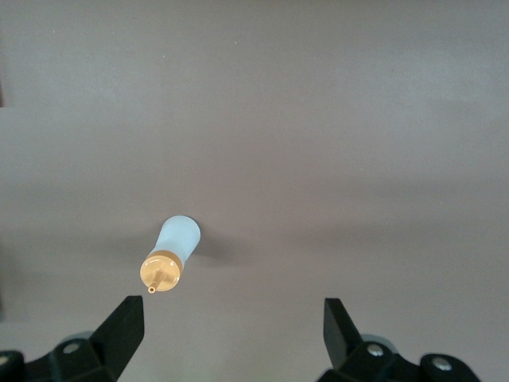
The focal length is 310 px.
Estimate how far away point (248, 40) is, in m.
0.493
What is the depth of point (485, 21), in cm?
49.4
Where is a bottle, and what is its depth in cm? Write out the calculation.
Pixel: (171, 252)
Endpoints: (154, 246), (185, 262)
Span in pixels = √((185 − 154)² + (262 − 246)²) = 35 px
Actual span ≈ 5.0 cm
Distance from the camera = focal length × actual span ÷ span in pixels = 310 × 5.0 ÷ 35 = 44.3 cm
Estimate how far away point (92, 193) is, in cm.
54.3
